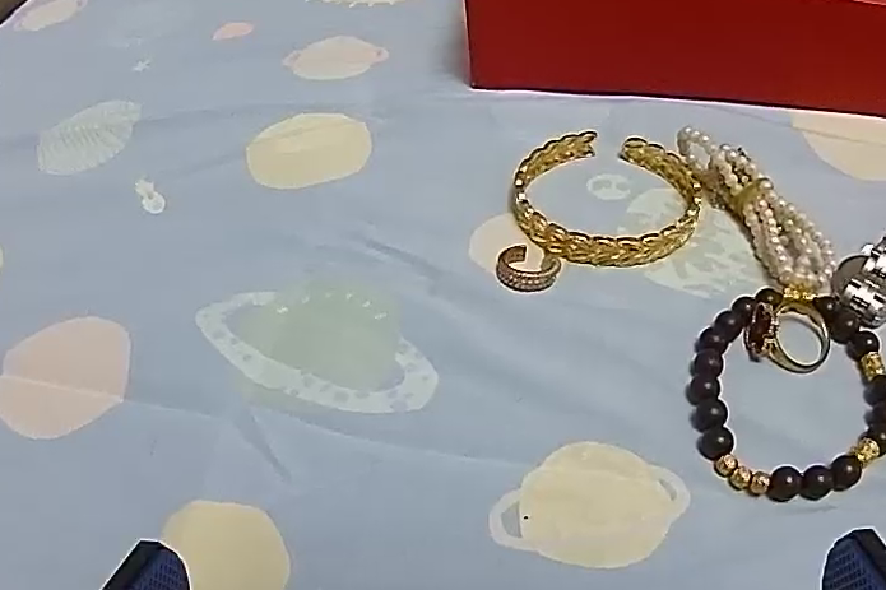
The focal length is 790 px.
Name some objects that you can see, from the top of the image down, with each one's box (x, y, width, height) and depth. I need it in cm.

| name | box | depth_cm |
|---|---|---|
| pearl bracelet | [677, 126, 158, 173] | 23.3 |
| gold bangle | [510, 131, 191, 137] | 23.2 |

